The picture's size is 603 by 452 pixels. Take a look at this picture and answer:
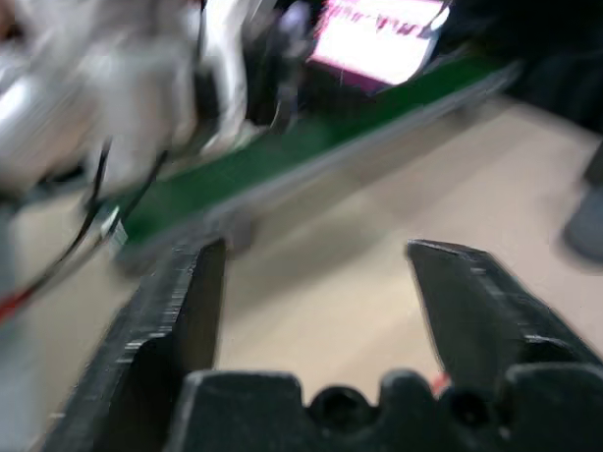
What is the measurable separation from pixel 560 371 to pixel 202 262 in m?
0.064

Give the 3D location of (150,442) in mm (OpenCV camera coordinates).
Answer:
(-25, 36, 63)

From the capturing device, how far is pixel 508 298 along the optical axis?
0.068 metres

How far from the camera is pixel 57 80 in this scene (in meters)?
0.239

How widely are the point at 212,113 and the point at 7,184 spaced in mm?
137

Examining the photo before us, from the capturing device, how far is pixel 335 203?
47.6cm

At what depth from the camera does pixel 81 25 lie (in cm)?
24.5

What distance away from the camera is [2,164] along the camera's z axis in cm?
23.2

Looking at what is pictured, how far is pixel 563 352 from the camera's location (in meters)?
0.063

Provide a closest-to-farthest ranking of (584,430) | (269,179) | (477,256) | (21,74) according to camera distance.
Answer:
(584,430)
(477,256)
(21,74)
(269,179)

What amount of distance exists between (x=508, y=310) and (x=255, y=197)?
30.6 centimetres

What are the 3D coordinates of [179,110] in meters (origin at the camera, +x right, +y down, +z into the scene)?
(-0.081, -0.077, 0.257)

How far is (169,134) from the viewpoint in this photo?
264 mm

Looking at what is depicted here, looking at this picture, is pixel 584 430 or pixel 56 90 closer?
pixel 584 430

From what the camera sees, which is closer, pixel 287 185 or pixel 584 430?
pixel 584 430

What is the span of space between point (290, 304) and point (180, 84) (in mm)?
217

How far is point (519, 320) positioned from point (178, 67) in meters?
0.245

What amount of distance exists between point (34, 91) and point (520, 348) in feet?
0.924

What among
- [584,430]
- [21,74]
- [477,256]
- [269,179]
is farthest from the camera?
[269,179]

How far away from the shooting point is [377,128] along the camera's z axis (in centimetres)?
44.3

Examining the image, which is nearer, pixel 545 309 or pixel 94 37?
pixel 545 309

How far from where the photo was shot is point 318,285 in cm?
38.9

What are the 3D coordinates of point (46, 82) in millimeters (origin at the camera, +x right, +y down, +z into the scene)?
(-159, -90, 237)
